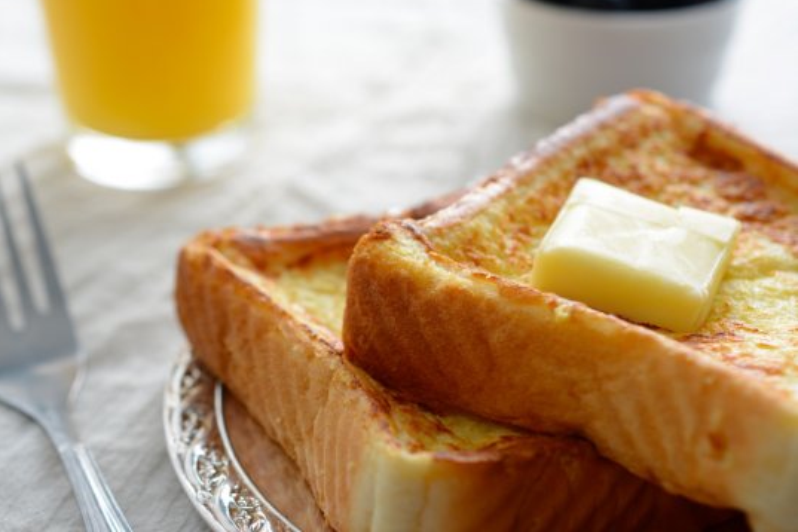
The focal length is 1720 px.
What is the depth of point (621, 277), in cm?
34.1
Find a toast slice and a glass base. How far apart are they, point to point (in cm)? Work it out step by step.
Toast slice: at (376, 431), depth ≈ 33.4 cm
Glass base: at (155, 158), depth ≈ 49.0 cm
Gap across the image ≈ 8.6 cm
Depth gap = 49.0 - 33.4 = 15.6 cm
Total distance = √(gap across the image² + depth gap²) = √(8.6² + 15.6²) = 17.8 cm
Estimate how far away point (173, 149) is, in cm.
48.9
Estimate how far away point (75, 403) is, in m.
0.397
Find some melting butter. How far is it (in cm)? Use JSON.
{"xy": [635, 256], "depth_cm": 34.5}
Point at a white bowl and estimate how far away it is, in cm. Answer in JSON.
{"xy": [612, 49], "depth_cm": 49.3}
